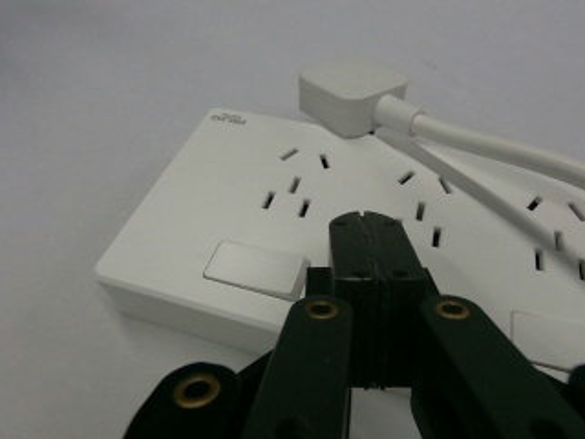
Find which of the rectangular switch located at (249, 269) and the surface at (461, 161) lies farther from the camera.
The surface at (461, 161).
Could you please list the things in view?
Power strip, plug, cord, gripper, pale surface
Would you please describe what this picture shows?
A dark gripper is positioned in front of a white power strip with a white plug and cord, all on a pale surface.
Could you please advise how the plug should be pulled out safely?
Grip the plug body, not the cord.
